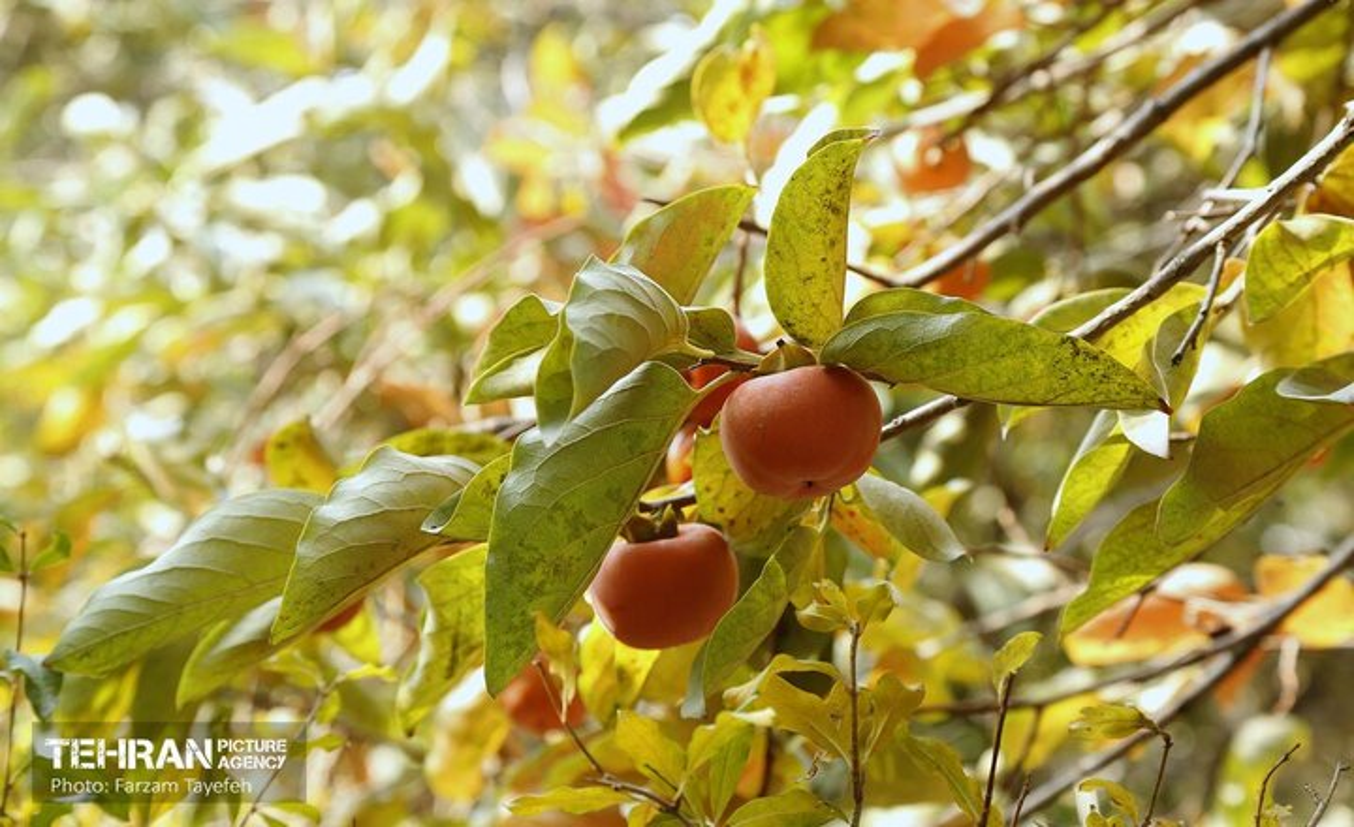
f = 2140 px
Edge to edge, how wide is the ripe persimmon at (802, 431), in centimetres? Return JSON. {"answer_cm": 5.8}
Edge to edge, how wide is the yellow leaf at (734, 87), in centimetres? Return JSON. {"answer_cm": 3.8}
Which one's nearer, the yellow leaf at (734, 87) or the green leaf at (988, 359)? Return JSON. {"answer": "green leaf"}
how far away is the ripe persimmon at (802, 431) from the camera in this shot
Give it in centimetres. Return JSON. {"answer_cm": 76.4}
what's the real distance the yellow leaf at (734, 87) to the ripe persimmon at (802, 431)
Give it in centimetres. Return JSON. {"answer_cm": 36.6}
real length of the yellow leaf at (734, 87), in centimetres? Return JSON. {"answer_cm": 5.8}
